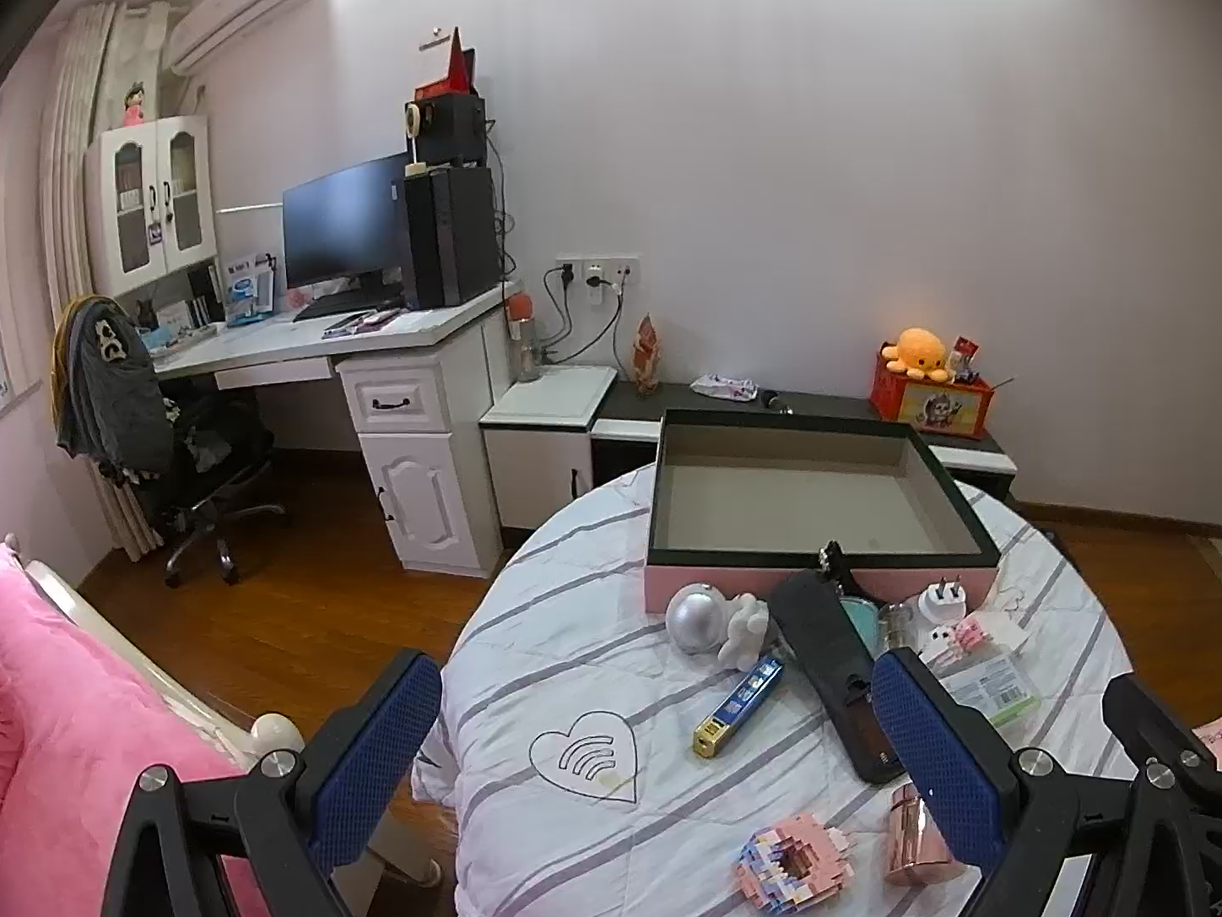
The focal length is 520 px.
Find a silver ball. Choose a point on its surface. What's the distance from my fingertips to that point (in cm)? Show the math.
Where the fingertips would meet: at (650, 637), depth ≈ 13.1 cm
Silver ball: at (699, 610), depth ≈ 34.0 cm
Ahead = object depth − fingertip depth = 34.0 − 13.1 = 20.9 cm
Right of the fingertips ≈ 3.2 cm
Down from the fingertips ≈ 3.7 cm
Total distance = √(ahead² + right² + down²) = √(20.9² + 3.2² + 3.7²) = 21.5 cm
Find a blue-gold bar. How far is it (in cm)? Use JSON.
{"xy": [717, 729], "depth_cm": 28.6}
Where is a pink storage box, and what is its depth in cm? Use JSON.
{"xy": [755, 492], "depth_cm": 51.8}
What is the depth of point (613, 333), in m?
1.545
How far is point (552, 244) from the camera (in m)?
1.409
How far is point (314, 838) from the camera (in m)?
0.054
